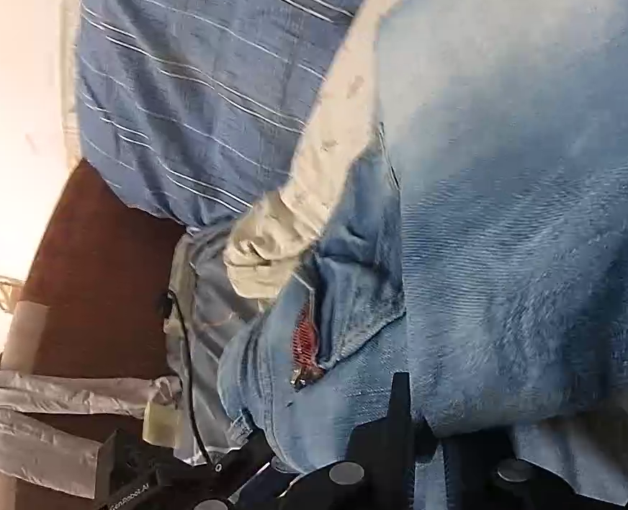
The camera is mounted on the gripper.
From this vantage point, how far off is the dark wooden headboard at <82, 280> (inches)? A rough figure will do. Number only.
30
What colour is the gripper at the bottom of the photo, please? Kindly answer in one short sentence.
The gripper is black.
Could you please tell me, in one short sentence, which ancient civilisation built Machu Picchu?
Machu Picchu was built by the Inca civilisation.
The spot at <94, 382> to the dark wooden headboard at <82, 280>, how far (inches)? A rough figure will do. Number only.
8
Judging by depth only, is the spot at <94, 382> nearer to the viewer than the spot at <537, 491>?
No
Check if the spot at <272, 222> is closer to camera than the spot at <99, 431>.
Yes
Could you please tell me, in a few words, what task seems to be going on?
Handling or folding clothes
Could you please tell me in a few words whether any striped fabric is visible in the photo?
Yes, there is.
